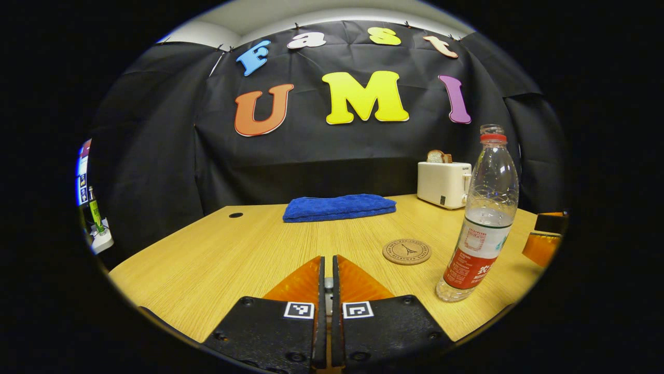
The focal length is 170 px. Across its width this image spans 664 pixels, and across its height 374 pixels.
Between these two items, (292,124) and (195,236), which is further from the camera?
(292,124)

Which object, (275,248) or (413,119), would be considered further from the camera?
(413,119)

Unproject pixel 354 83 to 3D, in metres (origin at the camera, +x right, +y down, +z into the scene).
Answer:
(0.096, -0.497, 0.548)

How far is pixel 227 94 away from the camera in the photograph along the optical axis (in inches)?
23.57

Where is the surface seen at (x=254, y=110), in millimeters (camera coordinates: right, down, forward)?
(-342, -408, 612)

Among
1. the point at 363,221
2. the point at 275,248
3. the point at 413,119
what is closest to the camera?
the point at 275,248

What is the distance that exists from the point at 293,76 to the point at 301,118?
283 mm

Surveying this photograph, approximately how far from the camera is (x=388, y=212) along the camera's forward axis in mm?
447

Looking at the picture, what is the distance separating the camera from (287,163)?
2.025 ft

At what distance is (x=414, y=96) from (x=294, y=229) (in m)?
0.710

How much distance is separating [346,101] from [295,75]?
308 millimetres

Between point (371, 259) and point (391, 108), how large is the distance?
1.976 ft

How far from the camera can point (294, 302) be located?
0.240 ft

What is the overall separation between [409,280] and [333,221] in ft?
0.918

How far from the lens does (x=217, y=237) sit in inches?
12.67

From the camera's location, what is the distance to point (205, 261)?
0.213 meters

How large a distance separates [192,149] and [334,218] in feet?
2.563

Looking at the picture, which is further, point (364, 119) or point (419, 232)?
point (364, 119)

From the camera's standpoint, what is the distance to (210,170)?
2.109 ft

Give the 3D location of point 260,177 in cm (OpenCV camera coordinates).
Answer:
(-28.9, -5.7, 63.8)

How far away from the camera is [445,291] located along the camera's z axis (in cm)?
11.3

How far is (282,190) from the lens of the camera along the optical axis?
2.114ft

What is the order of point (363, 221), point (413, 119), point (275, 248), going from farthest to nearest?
point (413, 119) → point (363, 221) → point (275, 248)
